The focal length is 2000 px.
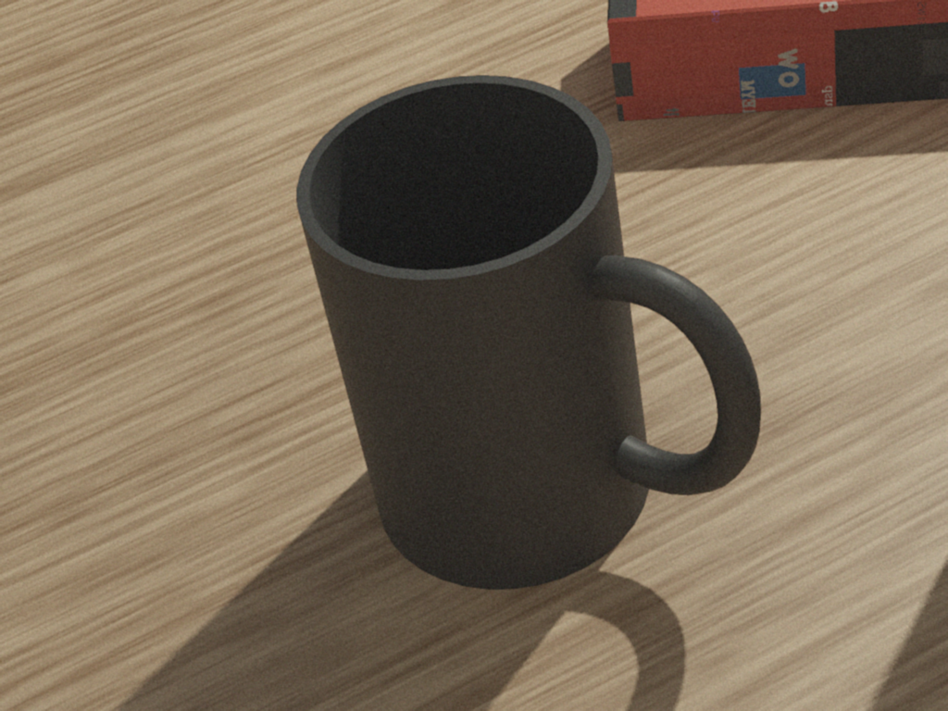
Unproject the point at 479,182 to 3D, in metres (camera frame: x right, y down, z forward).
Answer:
(0.001, -0.042, 0.486)

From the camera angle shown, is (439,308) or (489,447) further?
(489,447)

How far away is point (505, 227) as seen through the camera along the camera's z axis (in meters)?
0.495

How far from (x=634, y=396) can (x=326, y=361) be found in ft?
0.366

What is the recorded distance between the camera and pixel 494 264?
1.372 feet

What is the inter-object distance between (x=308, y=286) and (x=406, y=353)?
149mm

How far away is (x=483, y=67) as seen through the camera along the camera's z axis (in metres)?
0.644

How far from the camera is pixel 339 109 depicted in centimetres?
63.9

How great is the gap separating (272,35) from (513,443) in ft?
0.877

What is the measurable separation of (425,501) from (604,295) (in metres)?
0.072

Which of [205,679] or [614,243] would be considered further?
[205,679]

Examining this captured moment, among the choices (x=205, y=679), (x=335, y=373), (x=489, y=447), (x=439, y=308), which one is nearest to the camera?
(x=439, y=308)

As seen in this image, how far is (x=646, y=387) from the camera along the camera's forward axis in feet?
1.741

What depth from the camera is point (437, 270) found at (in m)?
0.419

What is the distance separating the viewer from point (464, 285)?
0.418 metres

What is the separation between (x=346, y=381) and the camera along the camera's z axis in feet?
1.535

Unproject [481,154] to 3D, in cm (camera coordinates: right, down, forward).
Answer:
(0.2, -4.8, 47.9)
